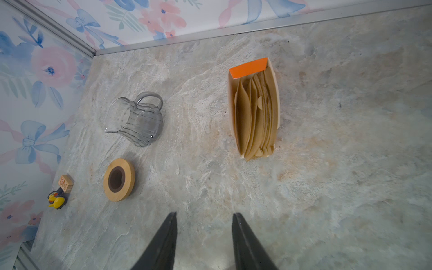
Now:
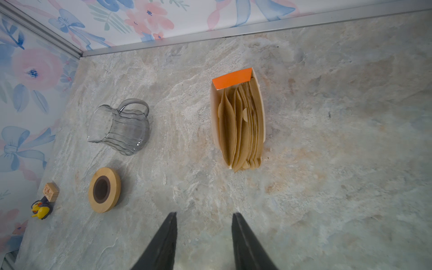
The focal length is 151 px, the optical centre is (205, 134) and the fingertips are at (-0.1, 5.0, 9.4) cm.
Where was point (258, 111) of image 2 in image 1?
[273, 99]
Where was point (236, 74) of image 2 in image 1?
[252, 64]
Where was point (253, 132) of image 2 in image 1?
[267, 120]
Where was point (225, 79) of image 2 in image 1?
[241, 69]
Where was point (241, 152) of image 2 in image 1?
[255, 140]
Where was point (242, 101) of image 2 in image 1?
[257, 90]
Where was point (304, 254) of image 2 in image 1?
[316, 237]
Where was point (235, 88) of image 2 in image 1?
[250, 77]
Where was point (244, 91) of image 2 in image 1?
[259, 80]
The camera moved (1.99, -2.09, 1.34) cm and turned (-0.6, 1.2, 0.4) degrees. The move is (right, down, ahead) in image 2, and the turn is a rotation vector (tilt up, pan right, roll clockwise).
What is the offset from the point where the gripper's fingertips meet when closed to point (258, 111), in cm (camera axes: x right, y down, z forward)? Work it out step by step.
Same point in image 1: (273, 99)
Lens distortion: small
Without the rotation = (273, 99) rotated by (0.6, -1.2, -0.4) degrees = (269, 97)
Disparity in y = 97 - 111 = -14 px
Pixels from centre = 97 - 134 = -37 px
Depth = (focal length × move down - pixels from centre × move ahead) / disparity = (151 × (-2.09) - (-37) × 1.34) / (-14) = (-315.59 - (-49.58)) / (-14) = -266.01 / (-14) = 19.0 cm
Right of the camera ≈ 6.8 cm
Down from the camera ≈ -2.7 cm
Offset = (right, down, depth) - fingertips = (6.8, -2.7, 19.0) - (-0.1, 5.0, 9.4) = (6.9, -7.7, 9.6) cm
If I closed now, would that point be between the fingertips? no
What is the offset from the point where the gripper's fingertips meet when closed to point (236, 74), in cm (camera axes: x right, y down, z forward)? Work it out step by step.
Same point in image 1: (252, 64)
Lens distortion: small
Without the rotation = (252, 64) rotated by (0.6, -1.2, -0.4) degrees = (248, 62)
Disparity in x = 248 - 236 = 12 px
Pixels from centre = 248 - 205 = 43 px
Depth = (focal length × move right - pixels from centre × move ahead) / disparity = (151 × 1.99 - 43 × 1.34) / 12 = (300.49 - 57.62) / 12 = 242.87 / 12 = 20.2 cm
Right of the camera ≈ 4.2 cm
Down from the camera ≈ -7.6 cm
Offset = (right, down, depth) - fingertips = (4.2, -7.6, 20.2) - (-0.1, 5.0, 9.4) = (4.3, -12.6, 10.8) cm
If I closed now, would that point be between the fingertips? no
